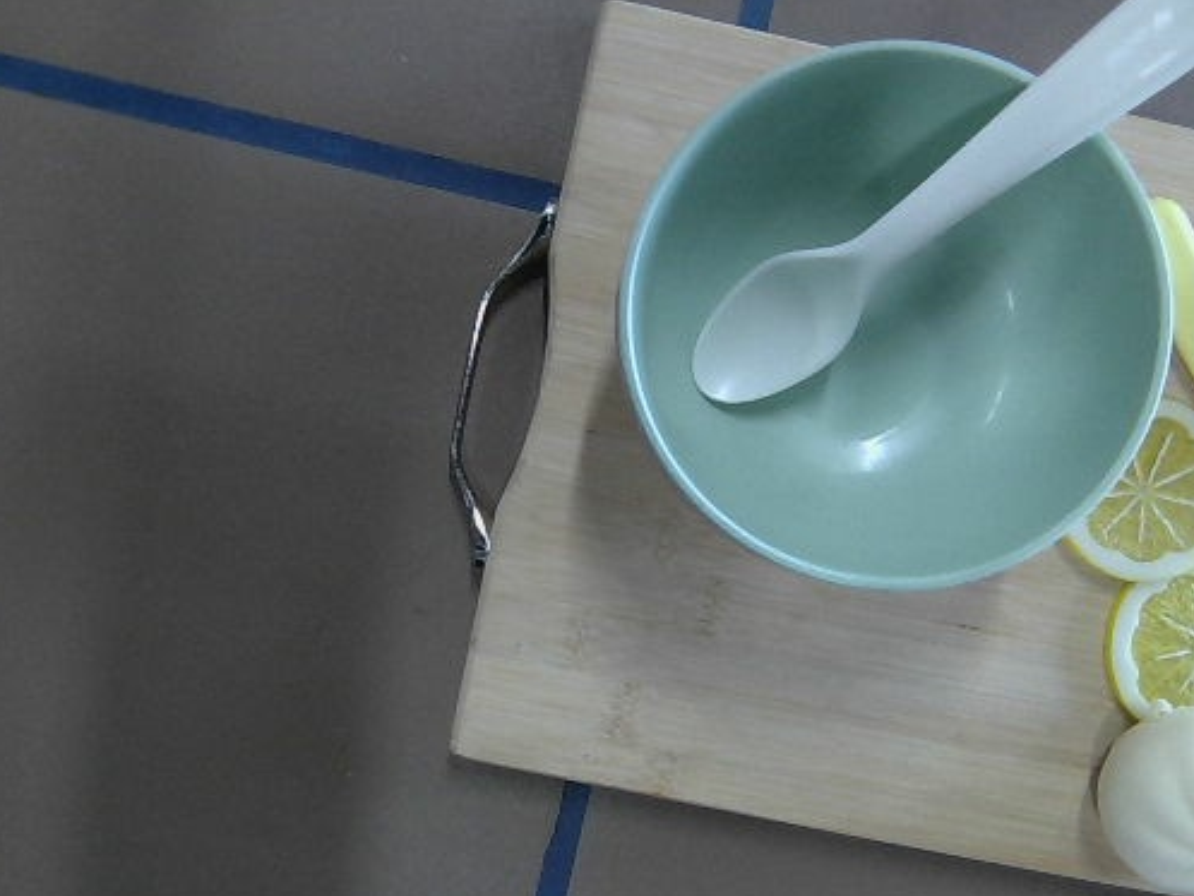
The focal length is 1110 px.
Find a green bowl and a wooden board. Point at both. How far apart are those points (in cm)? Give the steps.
Green bowl: pixel (983, 407), depth ~ 31.7 cm
Wooden board: pixel (647, 656), depth ~ 34.8 cm
Offset across the image ~ 12.0 cm
Depth offset = 34.8 - 31.7 = 3.1 cm
Distance = sqrt(offset across the image**2 + depth offset**2) = sqrt(12.0**2 + 3.1**2) = 12.4 cm
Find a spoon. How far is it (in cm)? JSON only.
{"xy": [786, 320], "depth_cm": 31.2}
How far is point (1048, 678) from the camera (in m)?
0.356
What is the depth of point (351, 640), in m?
0.354
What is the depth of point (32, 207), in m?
0.346
